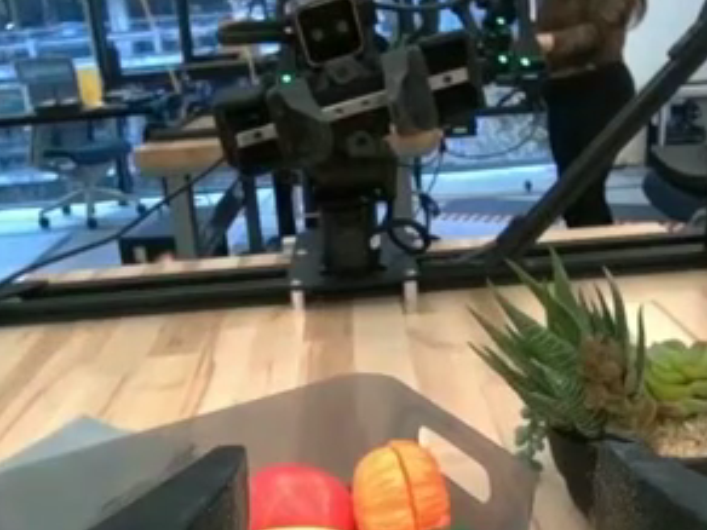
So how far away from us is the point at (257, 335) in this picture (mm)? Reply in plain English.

The point at (257, 335) sits about 679 millimetres away.

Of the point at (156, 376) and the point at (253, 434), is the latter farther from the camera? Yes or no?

No

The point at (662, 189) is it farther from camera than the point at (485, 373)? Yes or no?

Yes

